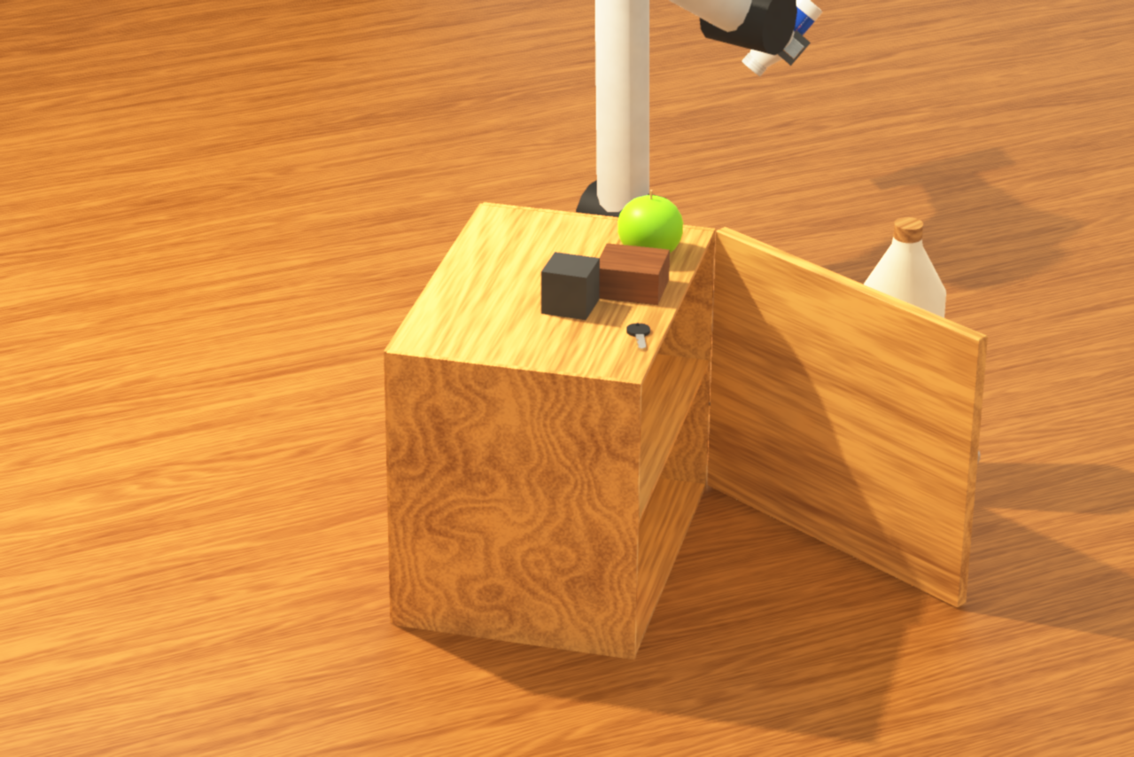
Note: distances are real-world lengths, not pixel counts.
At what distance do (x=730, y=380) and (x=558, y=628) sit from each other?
1.212ft

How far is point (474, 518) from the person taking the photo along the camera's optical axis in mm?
2978

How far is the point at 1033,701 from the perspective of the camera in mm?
2951

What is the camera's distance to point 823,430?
10.324 ft

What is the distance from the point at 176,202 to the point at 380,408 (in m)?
0.621

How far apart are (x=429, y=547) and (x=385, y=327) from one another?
0.672 meters

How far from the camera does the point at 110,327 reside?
362.9cm

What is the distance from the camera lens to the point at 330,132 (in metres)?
4.142

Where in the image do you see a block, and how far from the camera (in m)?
(633, 273), 2.998 m

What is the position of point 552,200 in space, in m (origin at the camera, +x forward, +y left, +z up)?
(3.954, 0.019, 0.231)

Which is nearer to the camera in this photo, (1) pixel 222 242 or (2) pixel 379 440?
(2) pixel 379 440

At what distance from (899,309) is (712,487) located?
0.386 metres

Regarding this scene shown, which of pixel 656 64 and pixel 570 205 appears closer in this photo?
pixel 570 205

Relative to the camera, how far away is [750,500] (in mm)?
3264

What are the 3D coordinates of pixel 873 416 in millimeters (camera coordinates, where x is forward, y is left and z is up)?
(3088, -310, -38)

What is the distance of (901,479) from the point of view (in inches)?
121.61

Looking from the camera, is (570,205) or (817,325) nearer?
(817,325)

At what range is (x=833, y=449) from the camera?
3.146 m
